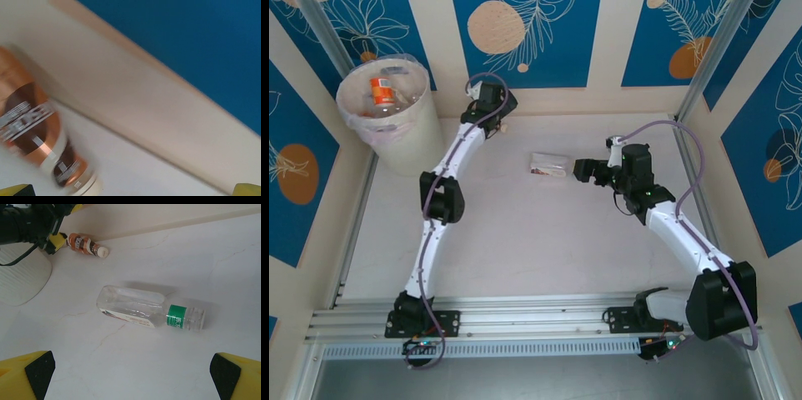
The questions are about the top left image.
Side of the brown-labelled bottle at (33, 128) with respect to the end effector: left or right? Answer in a sentence. Relative to my fingers, the brown-labelled bottle at (33, 128) is on my left.
If the hand keeps moving straight where it points, how far until the fingertips are level with the brown-labelled bottle at (33, 128)? Answer in a sentence. Moving straight along its axis, the tool tip reaches the level of the brown-labelled bottle at (33, 128) after 7.4 cm.
